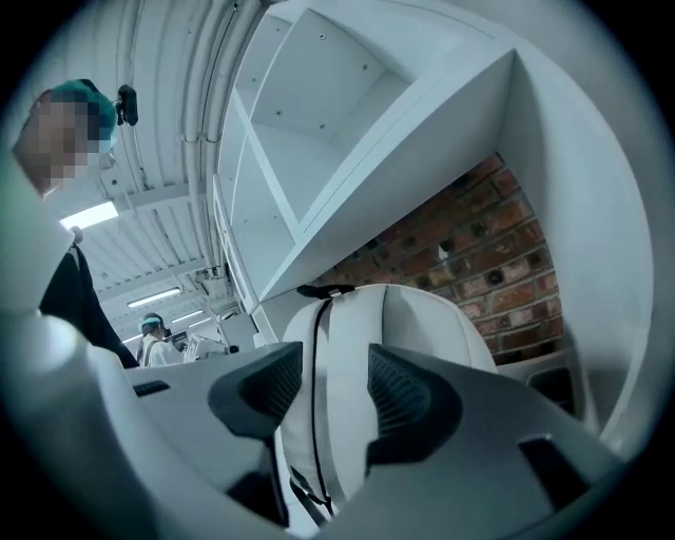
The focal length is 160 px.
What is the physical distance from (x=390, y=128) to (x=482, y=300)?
16.58 inches

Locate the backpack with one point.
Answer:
(422, 328)

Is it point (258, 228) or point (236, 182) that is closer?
point (236, 182)

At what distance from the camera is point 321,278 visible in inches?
28.93

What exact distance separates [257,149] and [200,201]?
170.7 cm

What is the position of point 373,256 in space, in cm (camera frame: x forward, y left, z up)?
(50.0, -12.1, 2.9)

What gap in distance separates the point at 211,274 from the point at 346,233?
3553 mm

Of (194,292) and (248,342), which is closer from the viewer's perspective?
(248,342)

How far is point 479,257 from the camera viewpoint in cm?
29.0

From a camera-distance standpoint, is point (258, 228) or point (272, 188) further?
point (258, 228)

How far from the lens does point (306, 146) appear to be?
0.32m

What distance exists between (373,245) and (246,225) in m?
0.50

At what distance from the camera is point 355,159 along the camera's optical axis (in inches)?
4.94

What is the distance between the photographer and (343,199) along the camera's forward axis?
5.82 inches

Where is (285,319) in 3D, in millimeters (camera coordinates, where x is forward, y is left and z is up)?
(545, 182, -192)

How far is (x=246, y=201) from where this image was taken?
480 millimetres

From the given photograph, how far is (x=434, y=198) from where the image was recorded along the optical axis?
1.074 feet

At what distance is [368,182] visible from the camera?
0.13 metres

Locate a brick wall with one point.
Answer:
[497, 243]
